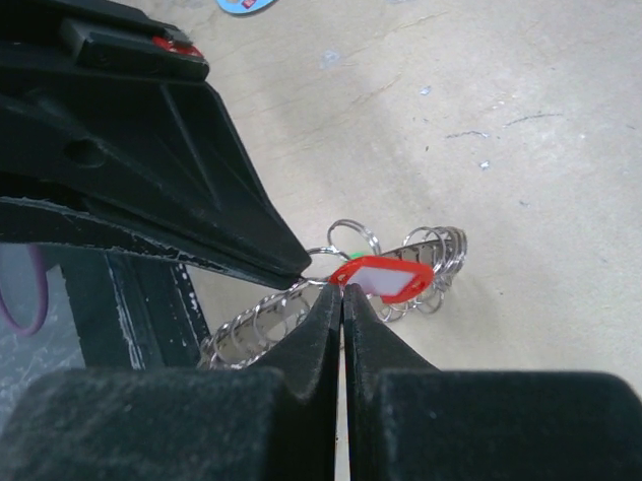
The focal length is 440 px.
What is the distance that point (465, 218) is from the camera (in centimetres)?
28.2

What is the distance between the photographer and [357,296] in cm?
12.8

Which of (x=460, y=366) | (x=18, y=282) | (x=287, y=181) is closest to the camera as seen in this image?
(x=460, y=366)

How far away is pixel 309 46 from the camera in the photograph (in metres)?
0.356

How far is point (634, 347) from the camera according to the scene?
9.12 inches

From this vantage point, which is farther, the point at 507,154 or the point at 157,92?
the point at 507,154

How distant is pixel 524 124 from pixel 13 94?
26.9 centimetres

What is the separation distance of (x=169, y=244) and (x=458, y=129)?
0.729 ft

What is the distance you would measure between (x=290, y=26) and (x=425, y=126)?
0.495 ft

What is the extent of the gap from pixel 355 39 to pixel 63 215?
27.7 centimetres

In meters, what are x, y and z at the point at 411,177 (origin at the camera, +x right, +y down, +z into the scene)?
(0.063, -0.044, 0.301)

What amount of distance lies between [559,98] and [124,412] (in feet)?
1.025

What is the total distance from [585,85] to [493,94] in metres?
0.056

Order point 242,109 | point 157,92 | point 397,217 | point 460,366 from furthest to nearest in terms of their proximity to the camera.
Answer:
point 242,109
point 397,217
point 460,366
point 157,92

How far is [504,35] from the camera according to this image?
0.298 m

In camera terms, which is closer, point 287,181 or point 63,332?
point 287,181

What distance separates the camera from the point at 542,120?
0.276 metres

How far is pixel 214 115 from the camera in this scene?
0.553ft

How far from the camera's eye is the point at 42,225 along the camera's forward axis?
131 millimetres

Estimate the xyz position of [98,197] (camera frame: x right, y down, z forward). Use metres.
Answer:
(-0.063, -0.012, 0.128)

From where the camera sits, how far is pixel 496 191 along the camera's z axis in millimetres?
278

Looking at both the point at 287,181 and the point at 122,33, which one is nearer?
the point at 122,33

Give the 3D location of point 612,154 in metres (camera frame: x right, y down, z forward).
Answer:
(0.177, -0.052, 0.256)
